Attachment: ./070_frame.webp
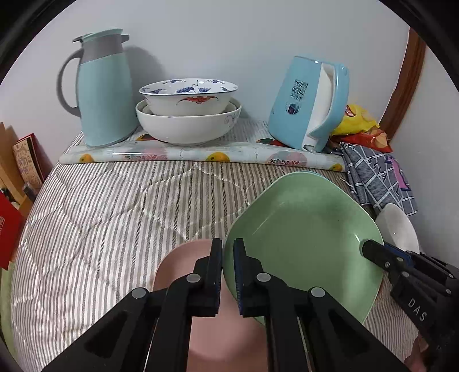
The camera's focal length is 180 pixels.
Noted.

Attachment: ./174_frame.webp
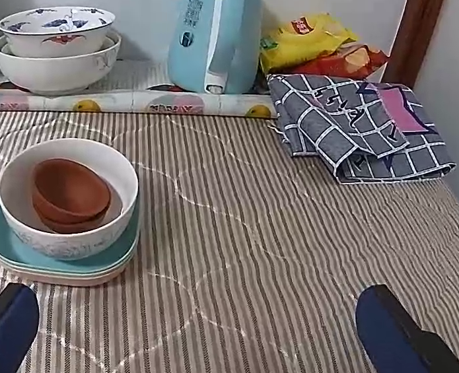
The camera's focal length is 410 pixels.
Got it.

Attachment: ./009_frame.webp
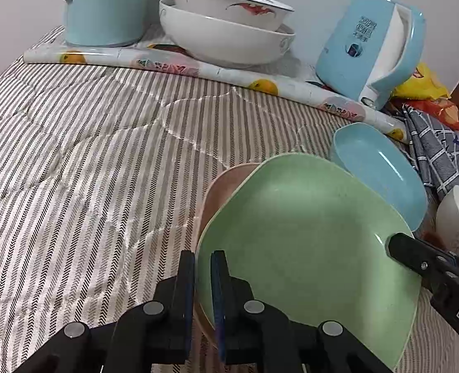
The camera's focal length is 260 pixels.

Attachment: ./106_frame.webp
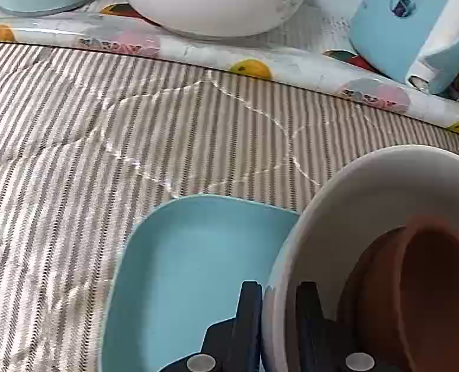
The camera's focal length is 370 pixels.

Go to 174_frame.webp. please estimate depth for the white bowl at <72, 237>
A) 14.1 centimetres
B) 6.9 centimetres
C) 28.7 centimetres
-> C) 28.7 centimetres
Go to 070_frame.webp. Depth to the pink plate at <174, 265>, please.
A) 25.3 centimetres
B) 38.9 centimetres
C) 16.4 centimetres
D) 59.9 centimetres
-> C) 16.4 centimetres
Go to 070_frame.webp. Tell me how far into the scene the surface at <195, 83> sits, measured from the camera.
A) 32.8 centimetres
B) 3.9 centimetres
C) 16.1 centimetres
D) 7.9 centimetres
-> A) 32.8 centimetres
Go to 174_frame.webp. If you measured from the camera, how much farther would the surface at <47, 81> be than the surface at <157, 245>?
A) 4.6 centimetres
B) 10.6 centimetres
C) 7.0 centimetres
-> B) 10.6 centimetres
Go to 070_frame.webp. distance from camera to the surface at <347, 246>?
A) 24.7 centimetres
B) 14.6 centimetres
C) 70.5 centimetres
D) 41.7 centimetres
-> B) 14.6 centimetres
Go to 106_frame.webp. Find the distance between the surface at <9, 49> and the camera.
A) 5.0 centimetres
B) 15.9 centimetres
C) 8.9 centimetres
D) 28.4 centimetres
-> D) 28.4 centimetres
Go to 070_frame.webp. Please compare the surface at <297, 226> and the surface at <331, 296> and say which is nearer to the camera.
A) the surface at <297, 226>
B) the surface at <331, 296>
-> B) the surface at <331, 296>
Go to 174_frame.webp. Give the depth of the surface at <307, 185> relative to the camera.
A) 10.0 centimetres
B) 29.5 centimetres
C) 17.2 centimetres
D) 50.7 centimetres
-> D) 50.7 centimetres
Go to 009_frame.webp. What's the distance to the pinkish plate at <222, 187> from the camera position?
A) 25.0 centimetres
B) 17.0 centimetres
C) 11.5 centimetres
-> B) 17.0 centimetres
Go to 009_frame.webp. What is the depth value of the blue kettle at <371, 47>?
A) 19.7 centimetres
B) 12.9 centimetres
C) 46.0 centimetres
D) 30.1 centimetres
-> D) 30.1 centimetres
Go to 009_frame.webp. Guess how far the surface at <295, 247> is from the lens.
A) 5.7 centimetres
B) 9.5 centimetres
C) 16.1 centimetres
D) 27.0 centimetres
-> C) 16.1 centimetres
